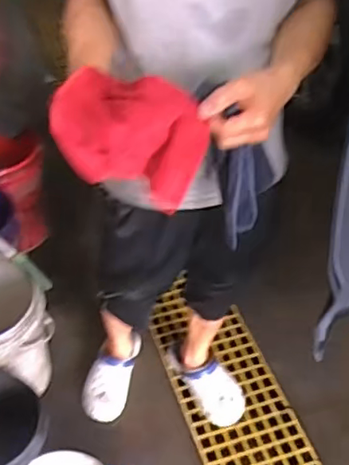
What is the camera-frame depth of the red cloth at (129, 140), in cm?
73.9
